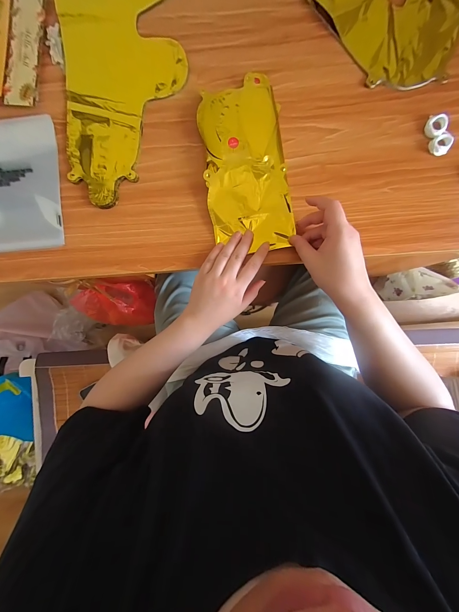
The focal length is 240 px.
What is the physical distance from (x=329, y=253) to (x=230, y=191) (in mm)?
175

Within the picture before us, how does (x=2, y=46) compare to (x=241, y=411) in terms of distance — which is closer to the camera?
(x=241, y=411)

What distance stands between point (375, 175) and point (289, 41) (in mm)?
249

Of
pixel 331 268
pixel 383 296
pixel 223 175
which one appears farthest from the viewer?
pixel 383 296

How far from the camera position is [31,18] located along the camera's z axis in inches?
14.78

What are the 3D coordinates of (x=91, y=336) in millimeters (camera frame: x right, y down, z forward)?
(-594, 130, 1029)

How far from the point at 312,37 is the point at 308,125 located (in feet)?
0.449

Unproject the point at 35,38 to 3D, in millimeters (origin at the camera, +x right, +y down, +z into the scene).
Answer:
(-305, -422, 377)

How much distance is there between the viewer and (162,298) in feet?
1.971

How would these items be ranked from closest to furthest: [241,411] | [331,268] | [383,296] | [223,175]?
[241,411] < [331,268] < [223,175] < [383,296]

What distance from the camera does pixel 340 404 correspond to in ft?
0.836

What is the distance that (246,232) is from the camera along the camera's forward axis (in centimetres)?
36.8

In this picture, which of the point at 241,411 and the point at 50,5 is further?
the point at 50,5

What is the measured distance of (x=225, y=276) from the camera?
351 millimetres

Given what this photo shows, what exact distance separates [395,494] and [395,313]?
1.249 meters

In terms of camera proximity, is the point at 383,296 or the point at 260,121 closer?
the point at 260,121

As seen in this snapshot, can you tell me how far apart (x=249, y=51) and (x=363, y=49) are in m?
0.174

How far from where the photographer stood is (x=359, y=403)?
0.254 meters

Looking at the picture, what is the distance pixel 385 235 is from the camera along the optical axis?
36.8cm

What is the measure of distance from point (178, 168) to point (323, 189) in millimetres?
230

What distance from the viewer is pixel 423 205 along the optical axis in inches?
14.44

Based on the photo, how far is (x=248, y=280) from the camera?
35.9cm

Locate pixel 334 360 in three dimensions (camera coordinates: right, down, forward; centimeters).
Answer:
(23.3, 12.2, 53.3)
